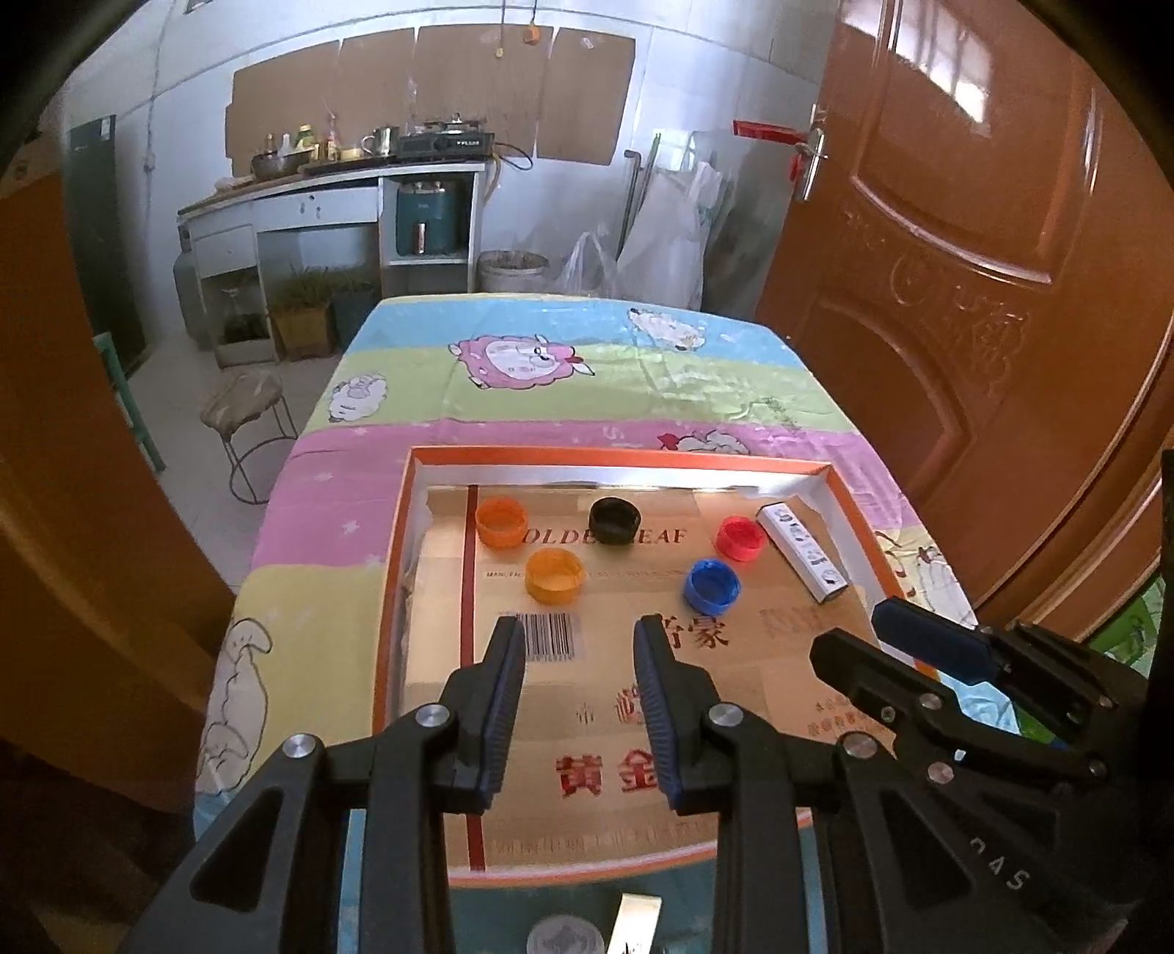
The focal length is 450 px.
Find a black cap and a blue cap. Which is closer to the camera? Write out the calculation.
Black cap: pixel (613, 518), depth: about 26.9 cm
Blue cap: pixel (711, 584), depth: about 24.1 cm
Compare the depths: 24.1 < 26.9
Closer: blue cap
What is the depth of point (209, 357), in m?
1.43
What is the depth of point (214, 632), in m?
0.18
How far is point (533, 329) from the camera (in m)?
0.45
